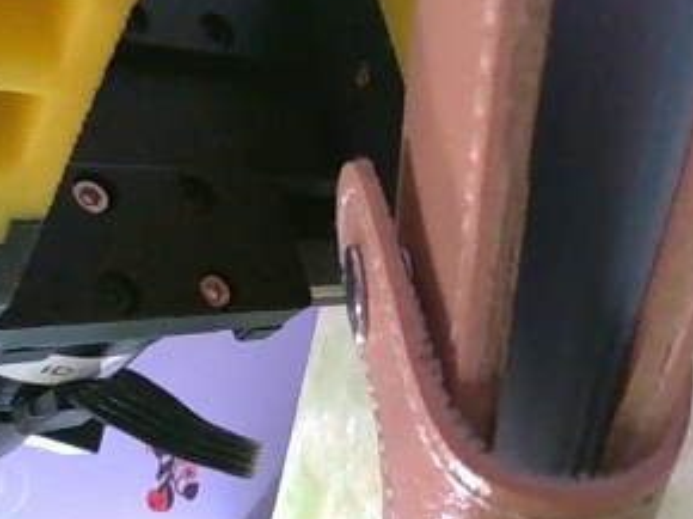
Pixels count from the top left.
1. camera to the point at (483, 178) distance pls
6.1 centimetres
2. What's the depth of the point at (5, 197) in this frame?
9.4 centimetres
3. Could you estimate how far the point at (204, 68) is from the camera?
15.1 centimetres
